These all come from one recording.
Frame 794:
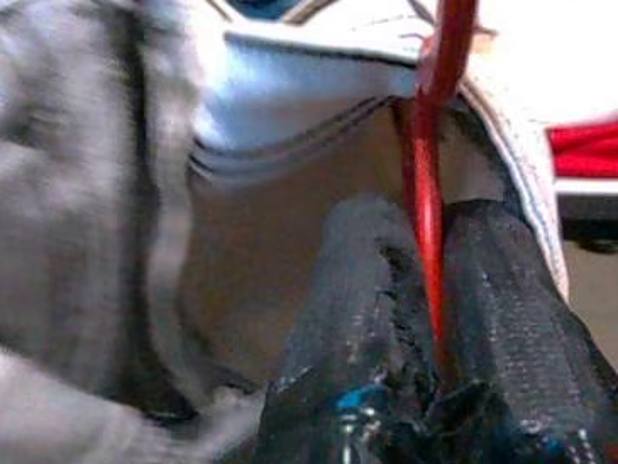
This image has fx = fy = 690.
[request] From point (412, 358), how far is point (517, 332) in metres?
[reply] 0.011
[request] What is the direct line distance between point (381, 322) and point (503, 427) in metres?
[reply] 0.015
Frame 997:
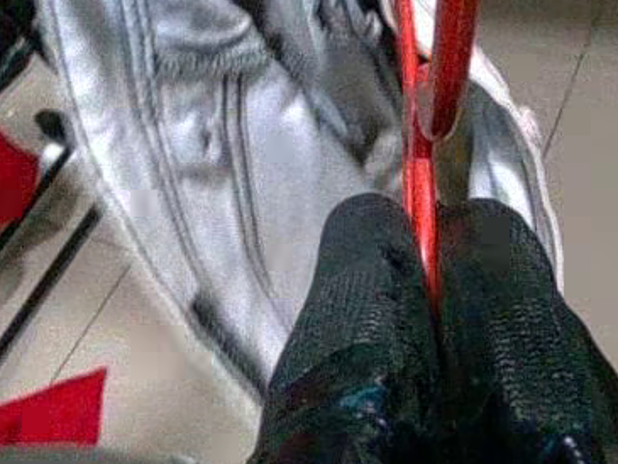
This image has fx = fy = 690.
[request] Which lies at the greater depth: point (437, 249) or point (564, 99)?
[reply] point (564, 99)
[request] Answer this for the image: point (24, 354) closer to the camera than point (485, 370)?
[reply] No
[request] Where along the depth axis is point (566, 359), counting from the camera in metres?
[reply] 0.061
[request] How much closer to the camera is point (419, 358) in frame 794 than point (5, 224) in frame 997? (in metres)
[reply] 1.135
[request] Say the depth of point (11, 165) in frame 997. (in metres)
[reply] 1.047
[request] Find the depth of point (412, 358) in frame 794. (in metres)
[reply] 0.063
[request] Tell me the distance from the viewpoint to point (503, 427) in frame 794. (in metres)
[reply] 0.057
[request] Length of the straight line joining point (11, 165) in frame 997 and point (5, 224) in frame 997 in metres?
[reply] 0.187
